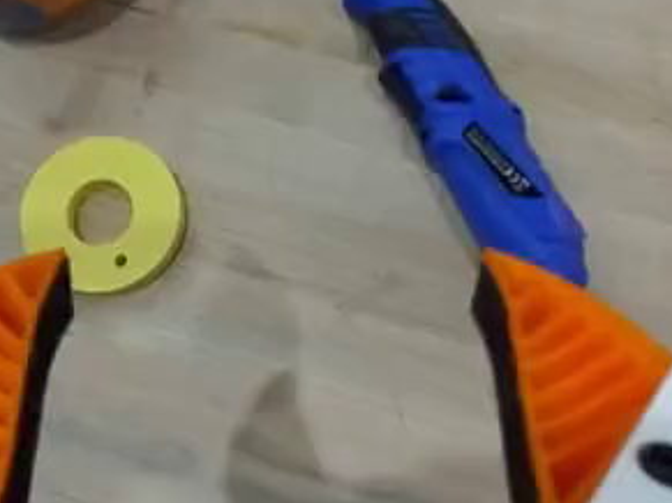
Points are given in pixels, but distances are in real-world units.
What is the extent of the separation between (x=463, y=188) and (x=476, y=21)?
4.76 inches

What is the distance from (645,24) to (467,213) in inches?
6.51

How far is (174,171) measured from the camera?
47.3cm

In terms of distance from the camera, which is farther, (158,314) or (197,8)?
(197,8)

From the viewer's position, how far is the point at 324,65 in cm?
48.7

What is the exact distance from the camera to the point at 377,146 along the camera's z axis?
477mm

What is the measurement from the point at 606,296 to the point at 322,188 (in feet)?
0.524

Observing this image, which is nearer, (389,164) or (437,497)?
(437,497)

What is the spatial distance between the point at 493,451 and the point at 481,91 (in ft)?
0.604

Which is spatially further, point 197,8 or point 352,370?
point 197,8

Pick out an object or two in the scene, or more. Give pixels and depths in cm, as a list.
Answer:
- screwdriver (460, 125): 43.4 cm

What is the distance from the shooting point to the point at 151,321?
45.4 centimetres

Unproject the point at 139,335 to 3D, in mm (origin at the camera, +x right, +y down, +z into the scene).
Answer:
(-107, 46, 452)

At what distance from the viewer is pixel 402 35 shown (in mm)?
450

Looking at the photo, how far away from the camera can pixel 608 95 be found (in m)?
0.484

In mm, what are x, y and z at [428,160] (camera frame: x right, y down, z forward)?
(47, -48, 447)

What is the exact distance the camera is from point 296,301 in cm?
45.8

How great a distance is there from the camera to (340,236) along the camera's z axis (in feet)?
1.528
